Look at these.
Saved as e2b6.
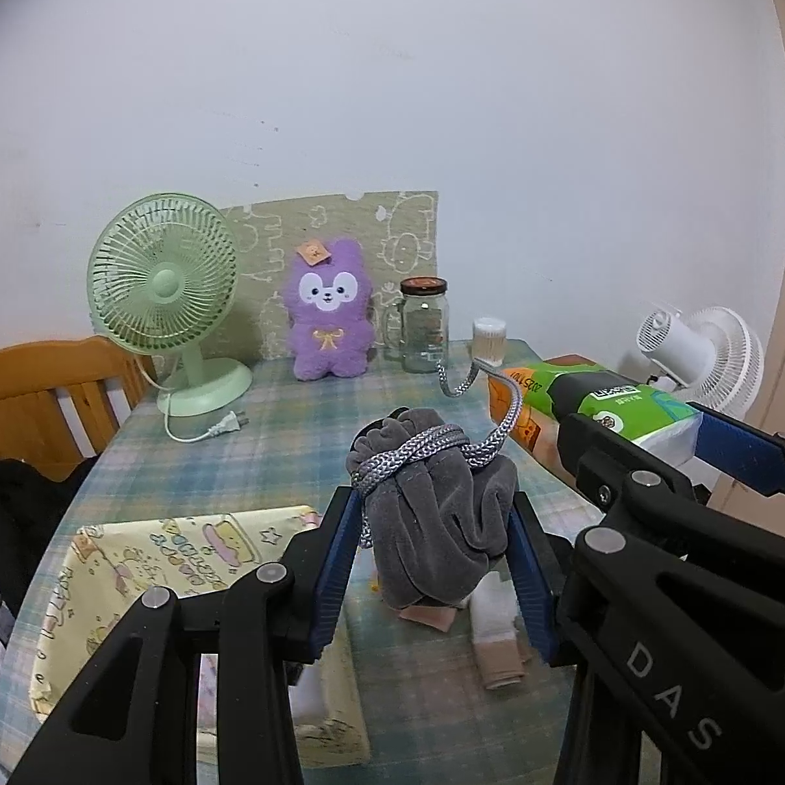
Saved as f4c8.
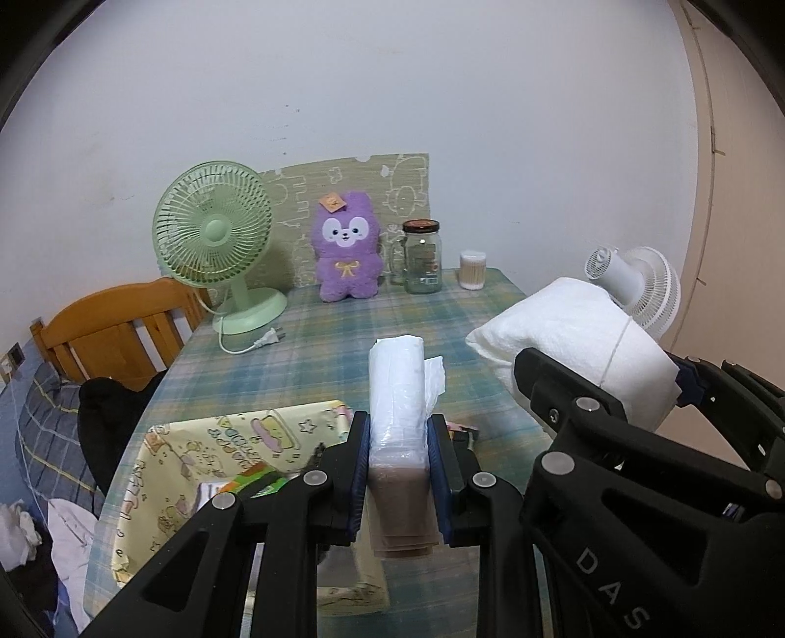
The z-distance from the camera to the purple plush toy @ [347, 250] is 22 inches.
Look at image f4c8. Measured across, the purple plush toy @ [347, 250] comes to 5 inches.
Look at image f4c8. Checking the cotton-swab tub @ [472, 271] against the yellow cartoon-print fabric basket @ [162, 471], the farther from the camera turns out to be the cotton-swab tub.
